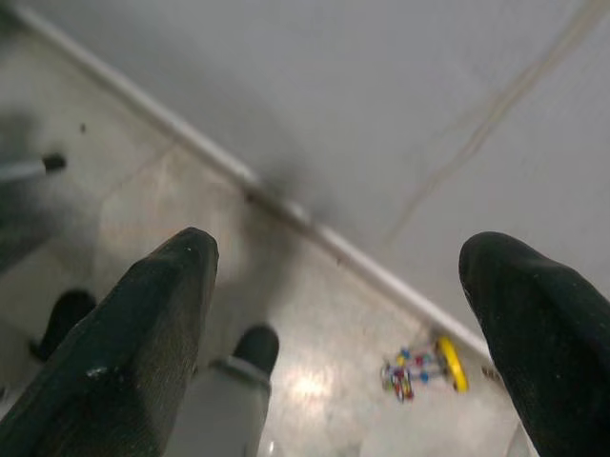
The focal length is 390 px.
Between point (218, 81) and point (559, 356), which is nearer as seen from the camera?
point (559, 356)

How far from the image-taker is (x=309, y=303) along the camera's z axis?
671 mm

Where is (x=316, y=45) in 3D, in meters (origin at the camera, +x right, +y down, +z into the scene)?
(0.008, -0.113, 0.240)

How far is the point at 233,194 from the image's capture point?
0.71 metres

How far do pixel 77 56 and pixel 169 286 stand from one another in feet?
2.59

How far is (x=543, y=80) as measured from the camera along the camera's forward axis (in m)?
0.17

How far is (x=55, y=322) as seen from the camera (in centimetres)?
63.8

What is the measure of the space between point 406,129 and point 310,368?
0.50 m

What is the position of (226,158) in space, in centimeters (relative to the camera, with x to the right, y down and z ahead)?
(-12.7, -10.9, 62.6)

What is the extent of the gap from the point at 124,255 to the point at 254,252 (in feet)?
0.75

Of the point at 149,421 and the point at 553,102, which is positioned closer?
the point at 149,421

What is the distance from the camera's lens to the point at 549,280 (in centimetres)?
6.9

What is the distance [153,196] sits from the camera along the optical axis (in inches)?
27.67

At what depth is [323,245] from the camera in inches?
26.02

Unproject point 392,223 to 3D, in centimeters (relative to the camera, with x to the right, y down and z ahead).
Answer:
(9.0, -0.2, 39.9)

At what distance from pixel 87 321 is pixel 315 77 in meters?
0.24

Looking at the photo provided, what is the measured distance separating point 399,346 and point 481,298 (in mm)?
612

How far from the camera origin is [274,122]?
0.38m

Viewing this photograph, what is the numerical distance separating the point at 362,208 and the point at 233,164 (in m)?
0.28

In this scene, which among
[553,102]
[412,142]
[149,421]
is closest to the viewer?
[149,421]

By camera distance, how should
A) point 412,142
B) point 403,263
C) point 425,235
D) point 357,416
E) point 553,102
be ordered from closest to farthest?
1. point 553,102
2. point 412,142
3. point 425,235
4. point 403,263
5. point 357,416

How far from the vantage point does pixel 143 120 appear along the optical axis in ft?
2.43

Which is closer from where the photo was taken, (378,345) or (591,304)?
(591,304)
